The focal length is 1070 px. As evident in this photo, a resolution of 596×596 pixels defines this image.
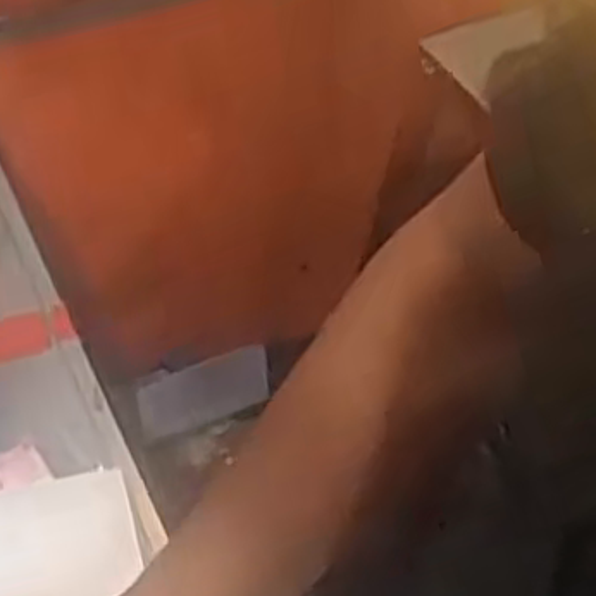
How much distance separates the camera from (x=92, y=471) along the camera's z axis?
2.330ft

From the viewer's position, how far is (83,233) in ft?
4.521

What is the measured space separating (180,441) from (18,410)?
1.893 feet

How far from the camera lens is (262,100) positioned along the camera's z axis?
1.392 meters

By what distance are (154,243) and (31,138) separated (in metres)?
0.287

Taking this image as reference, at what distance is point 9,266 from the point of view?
35.02 inches

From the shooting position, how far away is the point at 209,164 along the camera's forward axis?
4.670 feet

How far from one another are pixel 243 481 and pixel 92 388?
0.348m

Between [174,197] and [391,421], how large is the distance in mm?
1005

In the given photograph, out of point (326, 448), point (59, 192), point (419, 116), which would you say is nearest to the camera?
point (326, 448)

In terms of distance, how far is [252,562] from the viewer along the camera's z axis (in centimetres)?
45.1

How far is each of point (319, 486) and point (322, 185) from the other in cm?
115.4

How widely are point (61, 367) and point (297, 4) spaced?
27.24 inches

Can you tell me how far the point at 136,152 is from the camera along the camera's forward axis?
1.330 metres

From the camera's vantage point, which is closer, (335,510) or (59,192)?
(335,510)

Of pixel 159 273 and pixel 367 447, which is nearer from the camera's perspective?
pixel 367 447

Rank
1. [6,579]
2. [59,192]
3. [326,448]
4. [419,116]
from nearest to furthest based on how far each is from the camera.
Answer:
[326,448], [6,579], [59,192], [419,116]

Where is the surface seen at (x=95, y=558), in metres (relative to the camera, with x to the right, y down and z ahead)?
(-0.128, 0.166, 0.670)

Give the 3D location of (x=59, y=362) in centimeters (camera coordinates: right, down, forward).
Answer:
(-17.7, 4.8, 78.4)

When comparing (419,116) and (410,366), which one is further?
(419,116)

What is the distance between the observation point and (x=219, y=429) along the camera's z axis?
1318 millimetres

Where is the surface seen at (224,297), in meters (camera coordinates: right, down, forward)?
(-0.110, -0.001, 1.597)

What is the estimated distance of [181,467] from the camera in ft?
4.340
